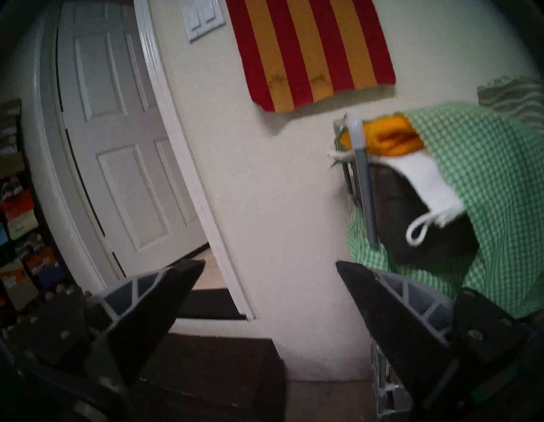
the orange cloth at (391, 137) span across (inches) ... 1.9
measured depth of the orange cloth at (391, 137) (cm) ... 18.8
